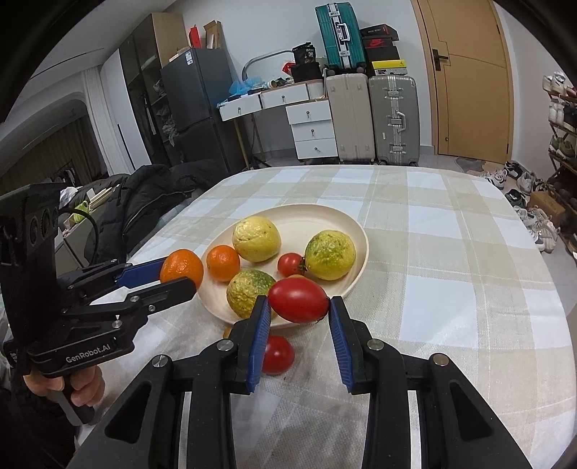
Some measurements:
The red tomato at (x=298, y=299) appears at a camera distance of 106 millimetres.
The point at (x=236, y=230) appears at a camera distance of 209 millimetres.
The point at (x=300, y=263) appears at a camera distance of 188 millimetres.
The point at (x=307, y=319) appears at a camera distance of 106 millimetres.
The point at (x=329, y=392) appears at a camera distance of 122 millimetres.
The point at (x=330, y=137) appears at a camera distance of 1389 millimetres.
